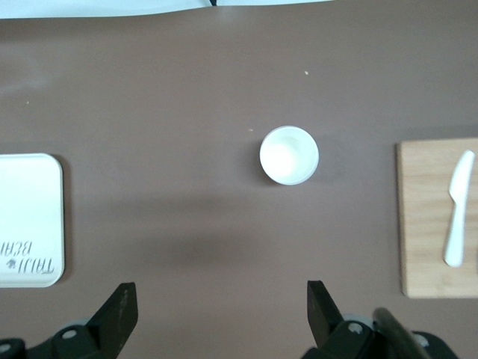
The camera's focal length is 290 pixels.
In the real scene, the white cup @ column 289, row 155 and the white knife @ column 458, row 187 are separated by 25.8 cm, point to point.
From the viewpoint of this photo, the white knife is 43.0 cm away.
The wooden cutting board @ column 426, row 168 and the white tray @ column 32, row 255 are 65.1 cm apart.
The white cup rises 6.0 cm from the table.
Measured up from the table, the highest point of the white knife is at 1.6 cm.
